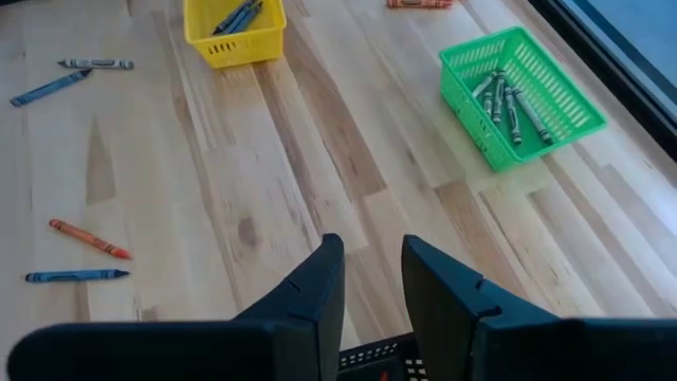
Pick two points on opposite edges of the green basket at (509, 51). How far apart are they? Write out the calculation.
Actual size ≈ 11.6 cm
Edges: (465, 128), (557, 65)
Size in pixels = √((557 - 465)² + (128 - 65)²) = 112 px
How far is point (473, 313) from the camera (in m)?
0.06
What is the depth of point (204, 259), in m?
0.33
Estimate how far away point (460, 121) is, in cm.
40.6
